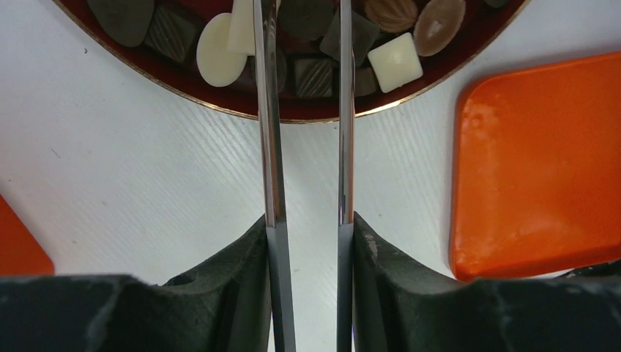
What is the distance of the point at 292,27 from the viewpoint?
17.2 cm

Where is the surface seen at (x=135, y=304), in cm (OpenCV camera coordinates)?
(-2.1, 1.5, 3.6)

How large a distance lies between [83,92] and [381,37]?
18.5 cm

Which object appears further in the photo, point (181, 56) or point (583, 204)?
point (583, 204)

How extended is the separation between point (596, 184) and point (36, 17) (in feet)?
1.349

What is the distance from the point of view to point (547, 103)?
226 millimetres

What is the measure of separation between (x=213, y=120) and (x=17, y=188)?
143mm

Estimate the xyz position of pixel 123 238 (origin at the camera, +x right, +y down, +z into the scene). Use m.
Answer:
(-0.146, 0.047, 0.239)

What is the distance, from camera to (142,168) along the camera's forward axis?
0.218 meters

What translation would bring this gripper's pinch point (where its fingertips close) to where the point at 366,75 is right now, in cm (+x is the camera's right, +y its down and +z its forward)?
(3.2, -7.9, 3.8)

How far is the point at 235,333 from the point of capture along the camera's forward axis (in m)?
0.067

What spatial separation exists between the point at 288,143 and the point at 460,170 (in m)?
0.131

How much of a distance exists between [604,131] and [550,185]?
0.176 feet

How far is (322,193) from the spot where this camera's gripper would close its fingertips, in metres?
0.093

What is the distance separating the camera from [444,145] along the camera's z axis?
236 millimetres

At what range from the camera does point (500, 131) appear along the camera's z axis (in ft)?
0.757

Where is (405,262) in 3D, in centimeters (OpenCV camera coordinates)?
(2.5, 2.3, 8.7)

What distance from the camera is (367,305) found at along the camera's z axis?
8.8 cm

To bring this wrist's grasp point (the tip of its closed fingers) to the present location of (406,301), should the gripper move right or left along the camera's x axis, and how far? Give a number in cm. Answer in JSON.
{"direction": "right", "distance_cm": 1.7}

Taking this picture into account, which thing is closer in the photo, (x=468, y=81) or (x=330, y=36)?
(x=330, y=36)

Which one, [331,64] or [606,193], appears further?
[606,193]

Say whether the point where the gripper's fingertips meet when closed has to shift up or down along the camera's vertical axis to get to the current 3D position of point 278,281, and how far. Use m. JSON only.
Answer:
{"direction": "down", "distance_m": 0.019}

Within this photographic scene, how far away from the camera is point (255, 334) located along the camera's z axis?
0.087 meters

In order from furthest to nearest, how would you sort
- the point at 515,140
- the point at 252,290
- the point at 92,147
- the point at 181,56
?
the point at 515,140 > the point at 92,147 > the point at 181,56 > the point at 252,290

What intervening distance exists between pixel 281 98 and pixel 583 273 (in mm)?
332

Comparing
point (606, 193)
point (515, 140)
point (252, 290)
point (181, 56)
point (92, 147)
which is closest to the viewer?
point (252, 290)

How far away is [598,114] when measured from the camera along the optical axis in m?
0.234
